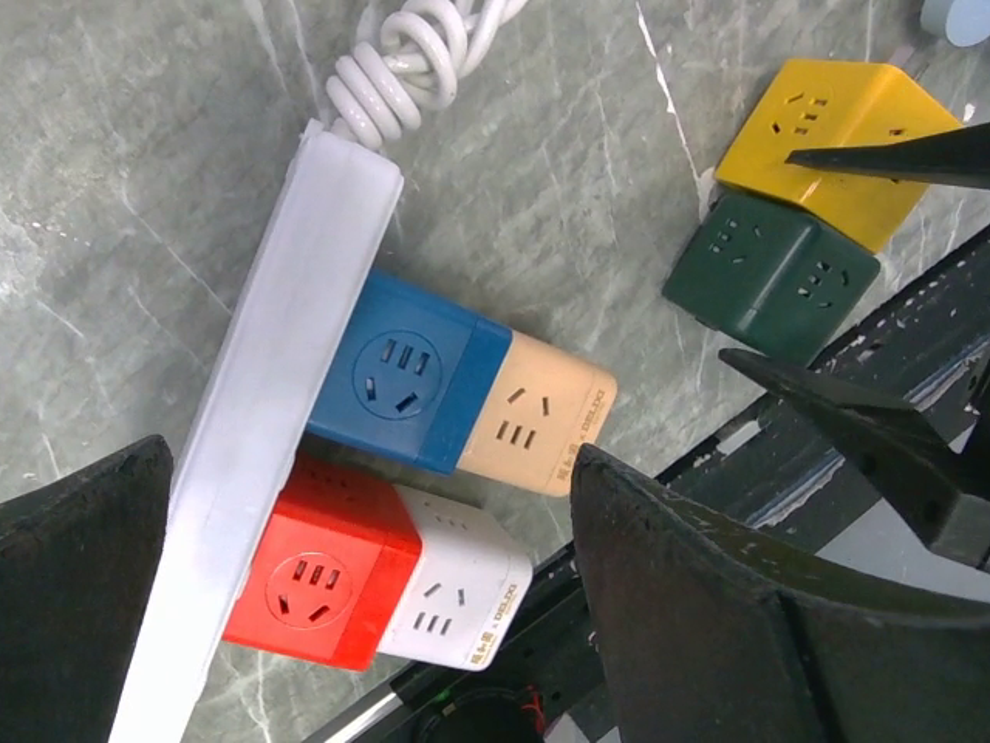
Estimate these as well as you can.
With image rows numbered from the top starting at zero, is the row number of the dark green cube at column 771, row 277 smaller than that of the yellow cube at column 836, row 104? no
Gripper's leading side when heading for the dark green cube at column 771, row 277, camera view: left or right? right
